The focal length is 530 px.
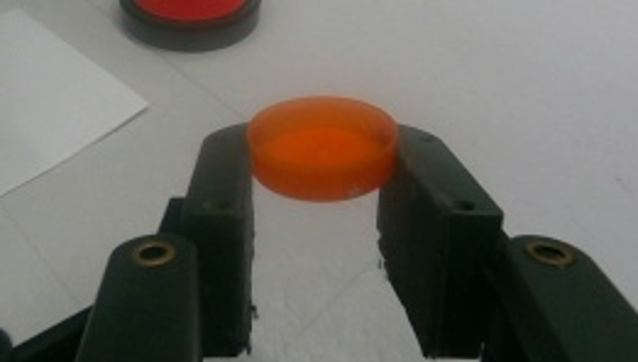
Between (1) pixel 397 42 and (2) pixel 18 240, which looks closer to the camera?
(2) pixel 18 240

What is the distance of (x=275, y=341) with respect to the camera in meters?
0.155

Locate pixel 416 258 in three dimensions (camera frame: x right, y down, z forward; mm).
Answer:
(14, 11, 83)

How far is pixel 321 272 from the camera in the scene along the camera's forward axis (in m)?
0.172

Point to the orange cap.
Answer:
[321,147]

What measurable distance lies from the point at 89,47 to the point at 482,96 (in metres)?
0.179

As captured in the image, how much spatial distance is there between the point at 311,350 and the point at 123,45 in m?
0.162

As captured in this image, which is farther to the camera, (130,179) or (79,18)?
(79,18)

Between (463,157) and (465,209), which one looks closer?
(465,209)

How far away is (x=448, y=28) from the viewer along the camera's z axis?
0.906 feet

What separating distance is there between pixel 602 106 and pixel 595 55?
42 millimetres

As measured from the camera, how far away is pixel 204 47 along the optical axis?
0.239 m

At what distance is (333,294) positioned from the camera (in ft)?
0.550

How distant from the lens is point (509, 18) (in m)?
0.289

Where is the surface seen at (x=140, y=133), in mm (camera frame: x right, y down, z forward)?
(-69, -18, 200)

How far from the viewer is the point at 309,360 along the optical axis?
0.502 feet

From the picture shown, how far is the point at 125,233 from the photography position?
0.170m

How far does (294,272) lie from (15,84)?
0.467 feet
